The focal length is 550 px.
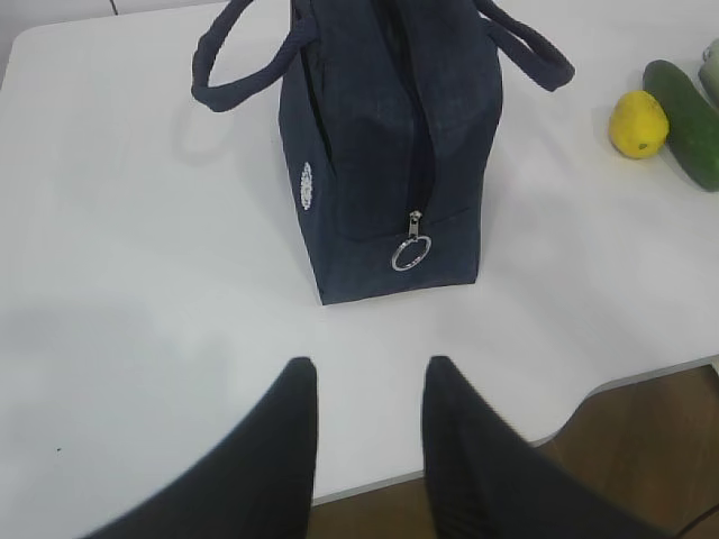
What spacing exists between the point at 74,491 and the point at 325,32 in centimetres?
31.3

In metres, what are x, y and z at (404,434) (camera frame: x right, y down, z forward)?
(0.030, 0.120, 0.363)

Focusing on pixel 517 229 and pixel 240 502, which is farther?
pixel 517 229

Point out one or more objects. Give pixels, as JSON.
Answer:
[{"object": "small white logo", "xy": [303, 185]}]

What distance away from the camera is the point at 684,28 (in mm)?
615

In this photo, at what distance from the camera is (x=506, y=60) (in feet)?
1.939

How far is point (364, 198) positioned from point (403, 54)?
0.084 meters

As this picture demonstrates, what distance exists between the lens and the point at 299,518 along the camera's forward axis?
9.8 cm

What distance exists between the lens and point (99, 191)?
0.484m

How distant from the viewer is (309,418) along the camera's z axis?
0.104 meters

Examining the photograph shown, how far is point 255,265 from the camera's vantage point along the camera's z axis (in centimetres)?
43.9

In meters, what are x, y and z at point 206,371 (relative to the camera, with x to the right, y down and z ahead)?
(-0.107, 0.084, 0.388)

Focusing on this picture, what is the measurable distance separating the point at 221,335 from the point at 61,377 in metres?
0.110

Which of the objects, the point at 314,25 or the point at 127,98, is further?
the point at 127,98

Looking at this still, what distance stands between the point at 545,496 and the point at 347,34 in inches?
11.24

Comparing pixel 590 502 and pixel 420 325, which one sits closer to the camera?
pixel 590 502

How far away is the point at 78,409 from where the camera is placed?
0.372 meters

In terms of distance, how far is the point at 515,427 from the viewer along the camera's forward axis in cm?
36.5
